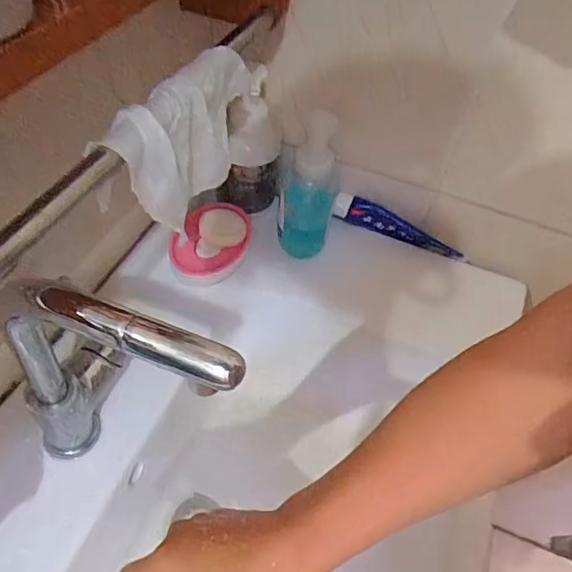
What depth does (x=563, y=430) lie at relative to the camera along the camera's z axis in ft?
0.89

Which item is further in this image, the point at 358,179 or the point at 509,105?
the point at 358,179

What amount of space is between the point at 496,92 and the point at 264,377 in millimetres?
404

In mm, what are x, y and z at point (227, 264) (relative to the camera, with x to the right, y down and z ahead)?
(-72, -26, 606)

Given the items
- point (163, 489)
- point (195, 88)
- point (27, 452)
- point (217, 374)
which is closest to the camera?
point (217, 374)

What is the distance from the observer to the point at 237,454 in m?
0.61

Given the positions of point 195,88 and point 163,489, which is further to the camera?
point 163,489

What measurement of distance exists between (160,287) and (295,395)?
0.21 metres

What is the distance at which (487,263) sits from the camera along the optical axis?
637 mm

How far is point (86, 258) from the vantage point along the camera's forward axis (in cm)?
52.2

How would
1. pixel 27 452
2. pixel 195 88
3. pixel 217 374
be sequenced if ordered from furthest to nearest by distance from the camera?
pixel 27 452 > pixel 195 88 > pixel 217 374

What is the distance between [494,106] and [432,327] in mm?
255

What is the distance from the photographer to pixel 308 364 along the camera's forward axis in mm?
611

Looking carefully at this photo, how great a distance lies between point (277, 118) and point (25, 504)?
0.50 m

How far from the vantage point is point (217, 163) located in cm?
42.4

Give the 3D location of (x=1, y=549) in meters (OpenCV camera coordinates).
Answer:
(-0.243, 0.225, 0.422)

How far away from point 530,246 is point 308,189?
0.28 metres

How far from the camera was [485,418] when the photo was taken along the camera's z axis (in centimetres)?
28.5

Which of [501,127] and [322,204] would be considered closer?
[501,127]

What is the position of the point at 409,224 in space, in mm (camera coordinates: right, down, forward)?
(161, -80, 645)

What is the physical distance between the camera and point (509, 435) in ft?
0.92

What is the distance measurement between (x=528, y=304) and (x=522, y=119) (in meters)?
0.23

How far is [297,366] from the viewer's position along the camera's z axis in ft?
2.00
